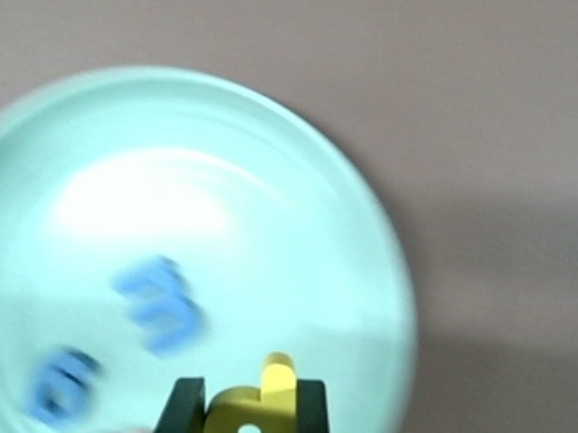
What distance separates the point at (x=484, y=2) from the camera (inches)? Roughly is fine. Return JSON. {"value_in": 10}
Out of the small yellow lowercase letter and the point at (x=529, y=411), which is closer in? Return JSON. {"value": "small yellow lowercase letter"}
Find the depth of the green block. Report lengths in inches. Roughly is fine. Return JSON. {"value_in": null}
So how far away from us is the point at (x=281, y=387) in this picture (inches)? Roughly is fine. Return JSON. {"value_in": 6}
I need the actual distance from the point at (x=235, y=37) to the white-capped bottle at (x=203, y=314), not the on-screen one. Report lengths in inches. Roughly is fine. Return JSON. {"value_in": null}
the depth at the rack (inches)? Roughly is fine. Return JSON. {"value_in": null}
